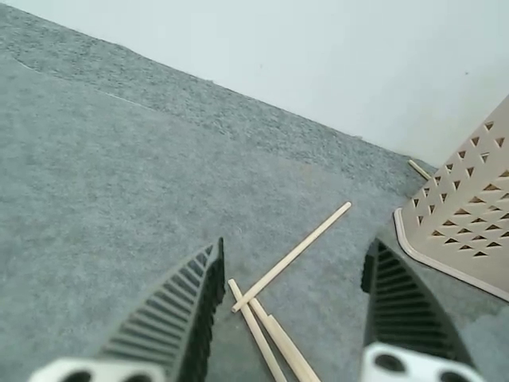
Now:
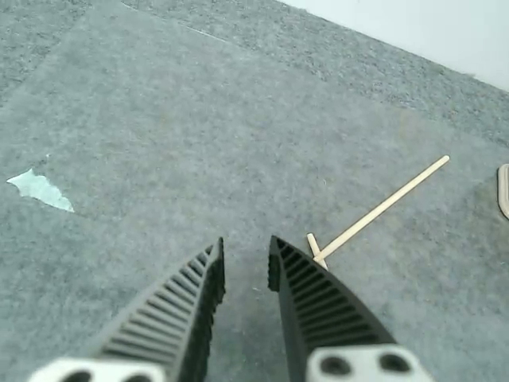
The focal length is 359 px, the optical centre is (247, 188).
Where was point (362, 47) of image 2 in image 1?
[265, 113]
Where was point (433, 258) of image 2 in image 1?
[349, 296]
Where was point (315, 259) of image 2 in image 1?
[237, 304]
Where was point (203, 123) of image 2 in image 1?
[111, 176]
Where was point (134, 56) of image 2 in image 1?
[33, 112]
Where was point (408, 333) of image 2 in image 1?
[336, 374]
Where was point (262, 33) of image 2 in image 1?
[172, 97]
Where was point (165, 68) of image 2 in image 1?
[68, 125]
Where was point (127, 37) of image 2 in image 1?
[27, 96]
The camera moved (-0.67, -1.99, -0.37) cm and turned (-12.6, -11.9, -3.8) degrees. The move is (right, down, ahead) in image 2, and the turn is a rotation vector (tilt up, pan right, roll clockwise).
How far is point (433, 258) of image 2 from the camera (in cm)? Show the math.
Match in image 1: (349, 296)
Lens distortion: small
Corrected for the turn = (349, 296) rotated by (12.6, 11.9, 3.8) degrees = (424, 228)
Parallax in y = 228 - 258 = -30 px
Pixels from centre = 228 - 188 = 40 px
Depth = (focal length × move down - pixels from centre × move ahead) / parallax = (359 × (-1.99) - 40 × (-0.37)) / (-30) = (-714.41 - (-14.8)) / (-30) = -699.61 / (-30) = 23.3 cm
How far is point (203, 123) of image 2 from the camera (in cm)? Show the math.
Match in image 1: (111, 176)
Lens distortion: small
Corrected for the turn = (111, 176) rotated by (12.6, 11.9, 3.8) degrees = (192, 91)
Parallax in y = 91 - 123 = -32 px
Pixels from centre = 91 - 188 = -97 px
Depth = (focal length × move down - pixels from centre × move ahead) / parallax = (359 × (-1.99) - (-97) × (-0.37)) / (-32) = (-714.41 - 35.89) / (-32) = -750.3 / (-32) = 23.4 cm
